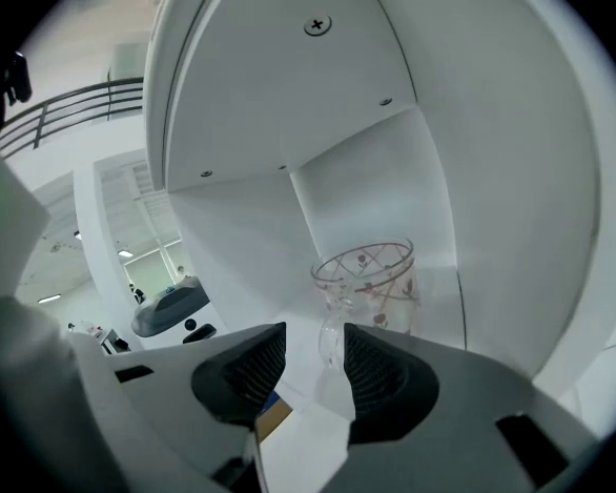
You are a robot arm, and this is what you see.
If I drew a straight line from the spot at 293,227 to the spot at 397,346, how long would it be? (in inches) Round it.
11 inches.
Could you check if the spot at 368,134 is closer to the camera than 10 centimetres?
No.
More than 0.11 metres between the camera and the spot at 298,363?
Yes.
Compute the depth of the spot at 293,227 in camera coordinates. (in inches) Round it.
12 inches.
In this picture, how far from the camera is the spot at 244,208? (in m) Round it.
0.24 metres.
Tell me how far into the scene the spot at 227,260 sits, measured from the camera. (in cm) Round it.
21 centimetres.
